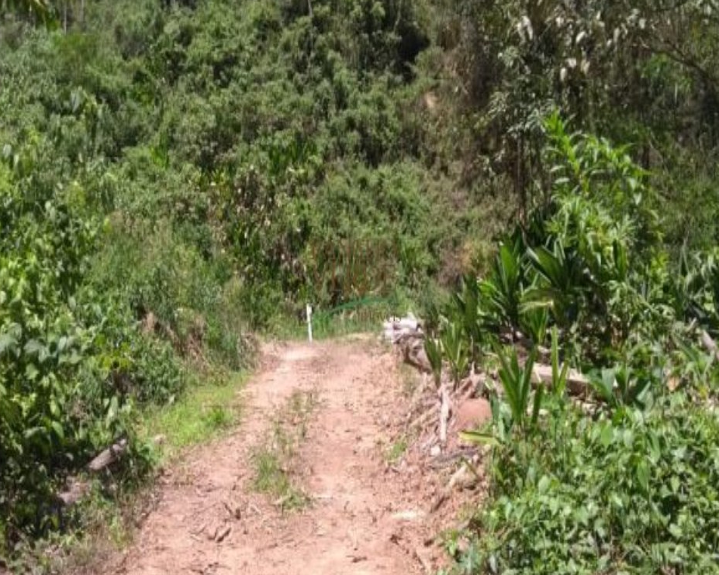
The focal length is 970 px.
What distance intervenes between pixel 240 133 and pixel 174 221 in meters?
2.65

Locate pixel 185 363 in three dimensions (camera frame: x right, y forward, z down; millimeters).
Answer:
(-1610, 8997, 700)

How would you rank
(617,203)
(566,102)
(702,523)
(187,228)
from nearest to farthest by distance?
1. (702,523)
2. (617,203)
3. (566,102)
4. (187,228)

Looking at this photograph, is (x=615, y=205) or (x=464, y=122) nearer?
(x=615, y=205)

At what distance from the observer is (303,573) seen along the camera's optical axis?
16.2 ft

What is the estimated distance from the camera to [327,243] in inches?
604

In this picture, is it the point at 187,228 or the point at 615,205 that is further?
the point at 187,228

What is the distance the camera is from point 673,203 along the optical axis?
9153 mm

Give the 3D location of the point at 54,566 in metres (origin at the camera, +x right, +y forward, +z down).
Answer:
(-1.55, 4.96, 1.43)

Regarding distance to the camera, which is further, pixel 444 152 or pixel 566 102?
pixel 444 152

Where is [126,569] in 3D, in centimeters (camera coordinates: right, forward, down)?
(-122, 510, 148)

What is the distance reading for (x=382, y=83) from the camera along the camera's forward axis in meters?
18.1

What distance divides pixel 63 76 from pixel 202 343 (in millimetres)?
11694

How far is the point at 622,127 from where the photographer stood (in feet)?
28.8

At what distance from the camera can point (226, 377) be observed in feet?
29.6

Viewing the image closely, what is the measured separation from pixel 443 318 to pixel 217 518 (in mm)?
2740

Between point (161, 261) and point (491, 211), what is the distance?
727cm

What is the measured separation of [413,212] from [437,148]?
176 cm

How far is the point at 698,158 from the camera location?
10151 millimetres

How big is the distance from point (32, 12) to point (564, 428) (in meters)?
3.84

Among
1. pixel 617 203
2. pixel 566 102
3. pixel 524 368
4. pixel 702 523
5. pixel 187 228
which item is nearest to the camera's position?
pixel 702 523

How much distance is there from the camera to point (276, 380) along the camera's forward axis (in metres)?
9.07

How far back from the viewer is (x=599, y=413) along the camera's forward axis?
5161 mm
